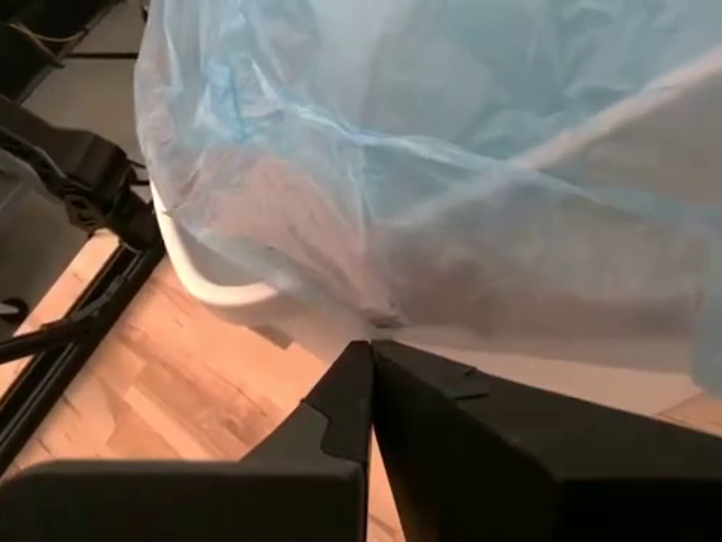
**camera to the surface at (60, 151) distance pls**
484 millimeters

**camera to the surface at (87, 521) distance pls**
35 millimeters

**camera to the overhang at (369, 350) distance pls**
98 millimeters

